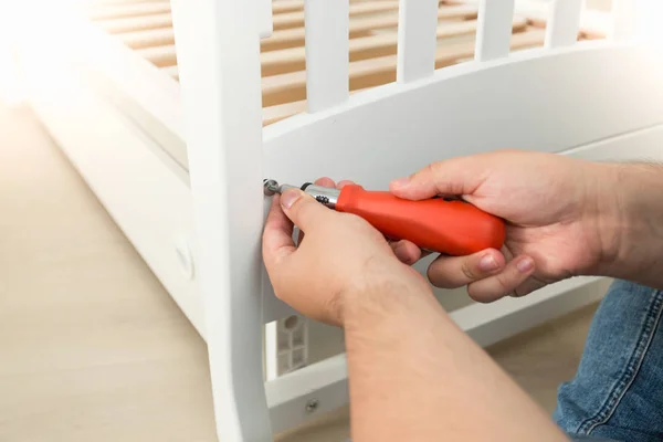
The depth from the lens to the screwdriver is 78 centimetres.
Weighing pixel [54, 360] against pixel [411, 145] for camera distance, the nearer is pixel [411, 145].
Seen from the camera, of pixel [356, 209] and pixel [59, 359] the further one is pixel [59, 359].
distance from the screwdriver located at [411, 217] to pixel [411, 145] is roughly 12 centimetres
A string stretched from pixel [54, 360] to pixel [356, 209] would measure 44 centimetres.
